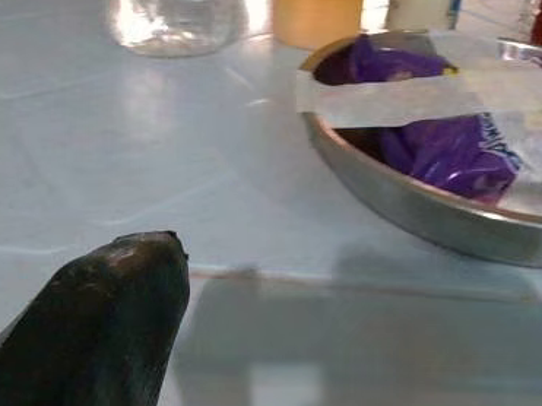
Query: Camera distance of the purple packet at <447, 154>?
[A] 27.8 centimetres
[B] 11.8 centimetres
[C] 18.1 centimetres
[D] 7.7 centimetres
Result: [C]
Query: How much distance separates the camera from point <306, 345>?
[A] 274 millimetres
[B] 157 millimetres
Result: [B]
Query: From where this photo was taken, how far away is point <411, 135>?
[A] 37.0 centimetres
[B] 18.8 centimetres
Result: [B]
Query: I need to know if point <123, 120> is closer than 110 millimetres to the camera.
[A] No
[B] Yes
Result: [A]
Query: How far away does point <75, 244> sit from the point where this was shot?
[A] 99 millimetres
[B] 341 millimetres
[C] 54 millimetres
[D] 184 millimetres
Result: [D]
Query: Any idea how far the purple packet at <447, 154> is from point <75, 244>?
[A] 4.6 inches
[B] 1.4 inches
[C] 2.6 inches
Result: [A]
